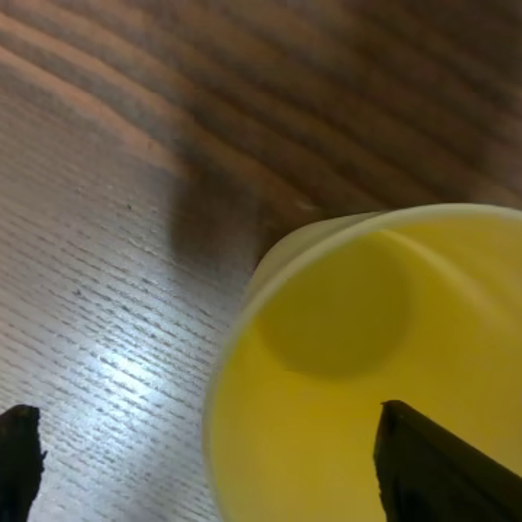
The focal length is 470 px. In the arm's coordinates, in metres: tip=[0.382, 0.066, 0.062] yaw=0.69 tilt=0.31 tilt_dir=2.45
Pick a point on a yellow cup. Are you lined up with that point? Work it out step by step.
Yellow cup: at (453, 309)
Going straight down, the gripper lands at: (207, 327)
Offset right in the image ≈ 0.076 m
Offset up in the image ≈ 0.012 m
Image right, in the arm's axes = (cos(yaw), sin(yaw)) = (cos(0.69), sin(0.69)) = (0.771, 0.637)
Image up, in the arm's axes = (-sin(yaw), cos(yaw)) = (-0.637, 0.771)
Move = offset right × image right + offset up × image up = 0.076 × (0.771, 0.637) + 0.012 × (-0.637, 0.771) = (0.051, 0.058) m
Target = tip + move = (0.382, 0.066) + (0.051, 0.058) = (0.433, 0.124) m
Length of the move = √(0.051² + 0.058²) = 0.077 m
Lined up (within 0.02 m)? 0.077 ≥ 0.02, so no
